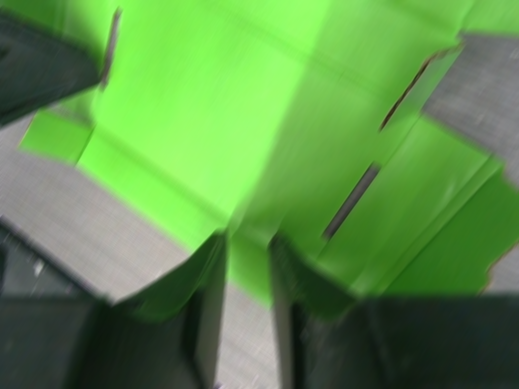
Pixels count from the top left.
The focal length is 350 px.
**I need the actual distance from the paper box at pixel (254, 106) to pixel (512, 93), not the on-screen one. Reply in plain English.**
Pixel (512, 93) lies at a distance from the paper box at pixel (254, 106) of about 0.081 m.

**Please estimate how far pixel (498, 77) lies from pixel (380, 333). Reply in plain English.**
Taking depth into account, pixel (498, 77) and pixel (380, 333) are 0.101 m apart.

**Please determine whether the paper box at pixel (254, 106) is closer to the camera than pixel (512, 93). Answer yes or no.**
No

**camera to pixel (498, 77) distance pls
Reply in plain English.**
Pixel (498, 77) lies at roughly 0.101 m from the camera.

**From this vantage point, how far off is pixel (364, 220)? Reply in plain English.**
Pixel (364, 220) is at a depth of 0.129 m.

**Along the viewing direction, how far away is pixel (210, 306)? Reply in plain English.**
The distance between the camera and pixel (210, 306) comes out to 0.094 m.

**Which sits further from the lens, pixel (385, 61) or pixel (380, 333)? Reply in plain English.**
Between pixel (380, 333) and pixel (385, 61), the object deeper in the scene is pixel (385, 61).

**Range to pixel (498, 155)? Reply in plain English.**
Pixel (498, 155) has a depth from the camera of 0.107 m.

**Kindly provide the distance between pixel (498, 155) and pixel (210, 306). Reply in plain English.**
From pixel (498, 155) to pixel (210, 306) it is 0.097 m.

